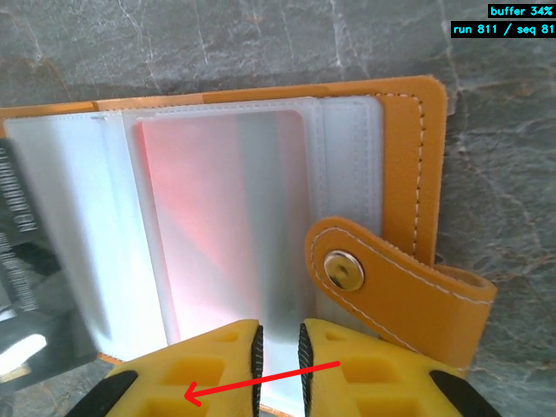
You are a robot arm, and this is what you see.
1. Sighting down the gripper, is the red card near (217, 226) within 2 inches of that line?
Yes
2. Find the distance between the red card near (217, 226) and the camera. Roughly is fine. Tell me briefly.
Looks like 4 inches.
